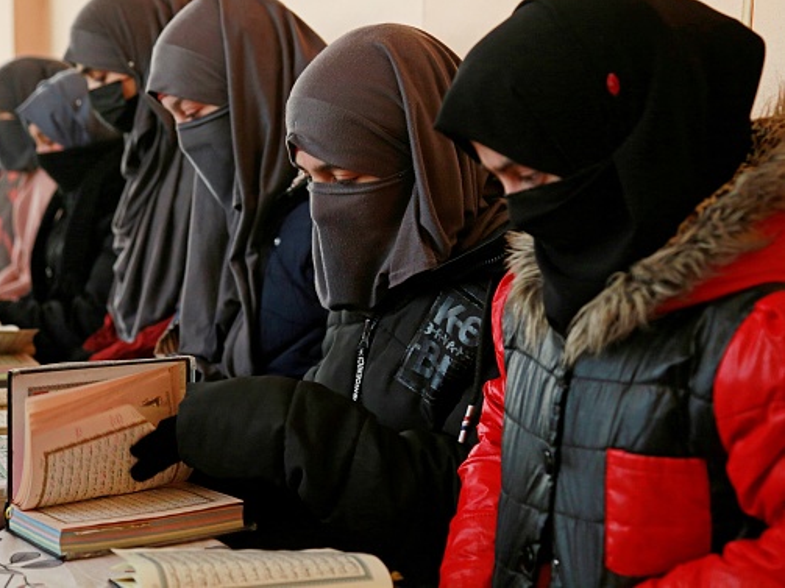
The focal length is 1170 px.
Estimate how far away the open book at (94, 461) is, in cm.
152.3
